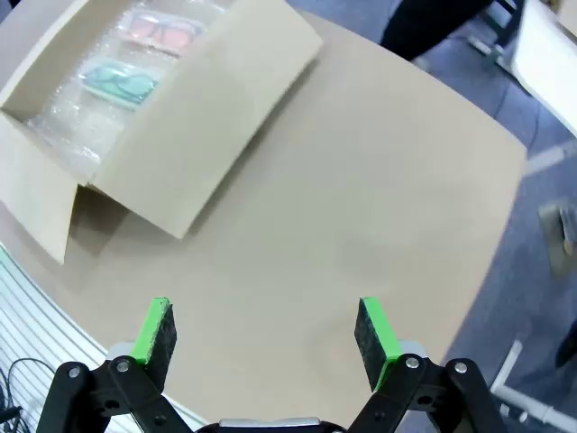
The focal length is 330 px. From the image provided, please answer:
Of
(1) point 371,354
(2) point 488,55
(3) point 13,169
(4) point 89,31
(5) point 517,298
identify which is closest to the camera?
(1) point 371,354

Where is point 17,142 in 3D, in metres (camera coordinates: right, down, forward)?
(-0.363, -0.108, 0.317)

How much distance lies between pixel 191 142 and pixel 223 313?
20.9cm

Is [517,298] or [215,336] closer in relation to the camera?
[215,336]

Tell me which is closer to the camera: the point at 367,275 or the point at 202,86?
the point at 202,86

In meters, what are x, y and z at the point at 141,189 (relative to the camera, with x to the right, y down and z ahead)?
(-0.165, -0.037, 0.338)

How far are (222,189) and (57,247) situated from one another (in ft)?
0.752

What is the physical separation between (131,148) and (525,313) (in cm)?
167.4

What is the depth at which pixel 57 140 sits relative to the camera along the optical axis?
40.8 centimetres

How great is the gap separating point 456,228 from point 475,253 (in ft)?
0.150

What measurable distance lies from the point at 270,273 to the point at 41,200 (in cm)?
31.0

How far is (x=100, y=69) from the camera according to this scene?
1.416 feet

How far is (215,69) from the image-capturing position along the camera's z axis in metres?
0.352

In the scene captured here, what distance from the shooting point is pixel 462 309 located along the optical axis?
390mm

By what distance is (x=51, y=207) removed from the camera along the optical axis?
321 mm

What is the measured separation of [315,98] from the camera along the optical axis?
43.0cm

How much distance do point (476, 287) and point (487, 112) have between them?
4.573 ft

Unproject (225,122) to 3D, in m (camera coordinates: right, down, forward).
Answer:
(-0.075, -0.119, 0.370)

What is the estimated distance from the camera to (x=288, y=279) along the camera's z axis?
0.396 metres

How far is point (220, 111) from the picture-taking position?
364mm

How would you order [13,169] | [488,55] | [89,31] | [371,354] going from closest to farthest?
[371,354] → [13,169] → [89,31] → [488,55]

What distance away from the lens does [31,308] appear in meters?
0.520

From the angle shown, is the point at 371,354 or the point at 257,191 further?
the point at 257,191
